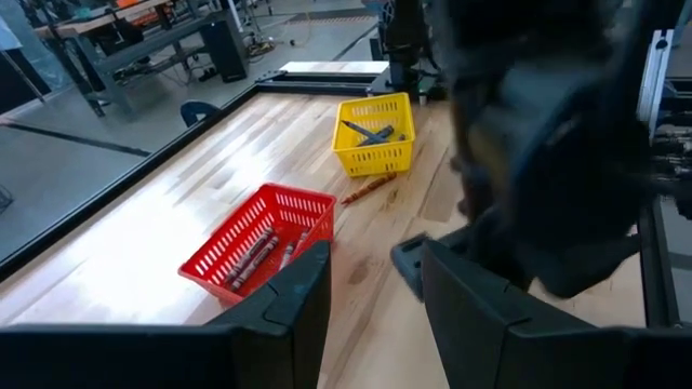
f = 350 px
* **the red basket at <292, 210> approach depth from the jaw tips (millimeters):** 316
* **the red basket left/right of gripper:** left
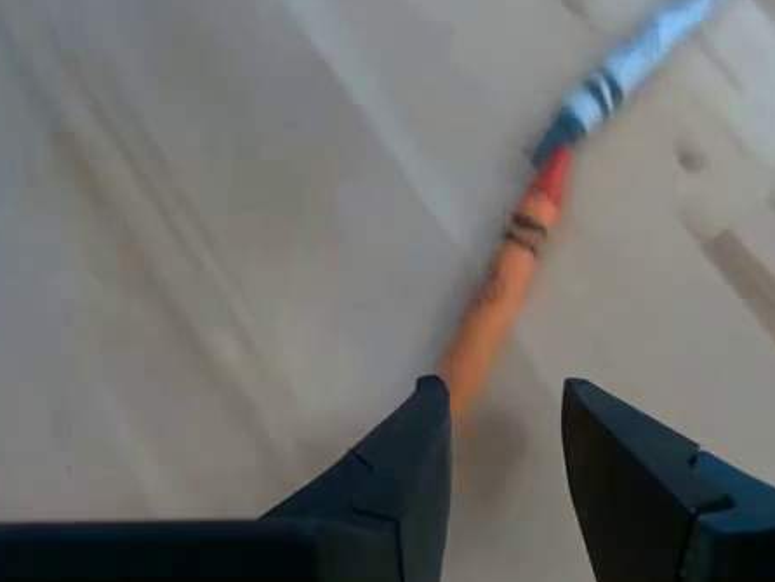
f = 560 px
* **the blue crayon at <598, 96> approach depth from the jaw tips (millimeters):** 36
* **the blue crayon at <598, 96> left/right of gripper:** right
